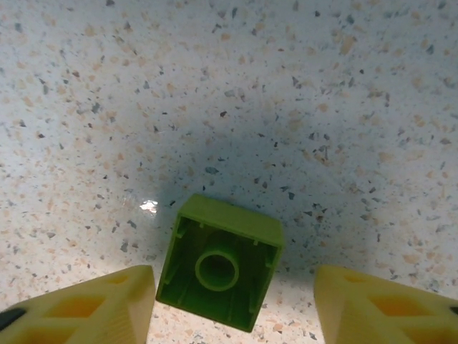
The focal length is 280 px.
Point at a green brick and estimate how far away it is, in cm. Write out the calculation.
Location: (226, 246)
Edges: (201, 315), (238, 207)
Apparent size = sqrt((238 - 201)**2 + (315 - 207)**2) = 114 px
Real size ~ 3.5 cm
Distance = focal length * real size / apparent size = 280 * 3.5 / 114 = 8.6 cm
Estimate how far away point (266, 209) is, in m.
0.10
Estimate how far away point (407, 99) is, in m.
0.09
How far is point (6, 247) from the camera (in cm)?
11.8
